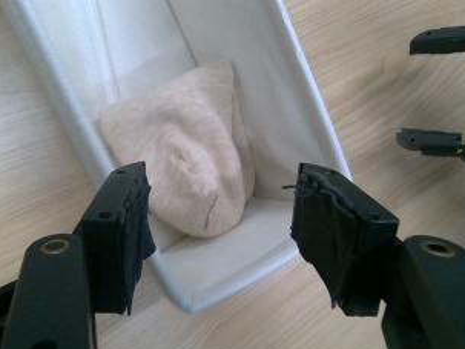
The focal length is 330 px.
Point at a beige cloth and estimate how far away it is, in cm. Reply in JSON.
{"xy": [174, 128], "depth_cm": 18.9}
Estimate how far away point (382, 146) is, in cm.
30.9
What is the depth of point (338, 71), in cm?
29.2
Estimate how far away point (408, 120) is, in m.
0.321
